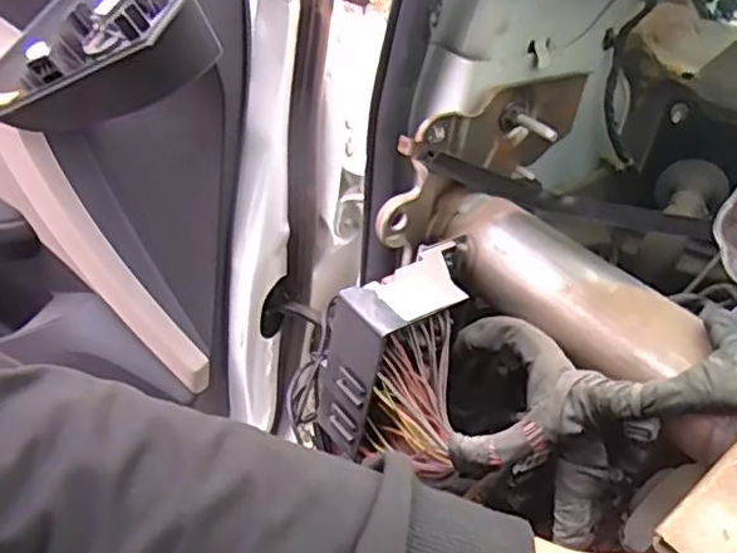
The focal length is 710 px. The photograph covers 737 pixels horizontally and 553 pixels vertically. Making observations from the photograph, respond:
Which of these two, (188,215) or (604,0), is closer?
(604,0)

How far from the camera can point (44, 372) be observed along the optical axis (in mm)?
297

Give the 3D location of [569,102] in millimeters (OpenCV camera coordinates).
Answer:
(151, -130, 546)

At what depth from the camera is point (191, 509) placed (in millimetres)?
274

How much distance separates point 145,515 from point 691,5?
538mm

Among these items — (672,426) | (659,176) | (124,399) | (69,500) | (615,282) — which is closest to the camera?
(69,500)

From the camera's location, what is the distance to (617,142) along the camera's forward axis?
58.1 centimetres

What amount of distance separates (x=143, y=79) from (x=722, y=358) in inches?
14.47

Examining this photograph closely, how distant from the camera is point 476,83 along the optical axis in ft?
1.583

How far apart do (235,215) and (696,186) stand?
14.78 inches

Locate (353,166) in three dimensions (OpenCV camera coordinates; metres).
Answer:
(-0.013, -0.096, 0.643)

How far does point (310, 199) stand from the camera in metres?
0.622

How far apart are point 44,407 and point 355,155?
412 millimetres

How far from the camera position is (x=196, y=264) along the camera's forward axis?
0.688 meters

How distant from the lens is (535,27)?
1.639 ft

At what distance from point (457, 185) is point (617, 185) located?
0.612 feet

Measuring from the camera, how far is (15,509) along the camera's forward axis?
257 millimetres

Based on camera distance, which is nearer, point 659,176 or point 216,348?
point 659,176

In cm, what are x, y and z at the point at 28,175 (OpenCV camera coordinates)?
(-28.2, -8.3, 60.4)

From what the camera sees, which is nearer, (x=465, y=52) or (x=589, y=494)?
(x=589, y=494)

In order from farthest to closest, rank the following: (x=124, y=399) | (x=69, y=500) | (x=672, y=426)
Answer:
1. (x=672, y=426)
2. (x=124, y=399)
3. (x=69, y=500)

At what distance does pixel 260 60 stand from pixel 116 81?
0.133m

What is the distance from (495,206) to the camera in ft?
1.655
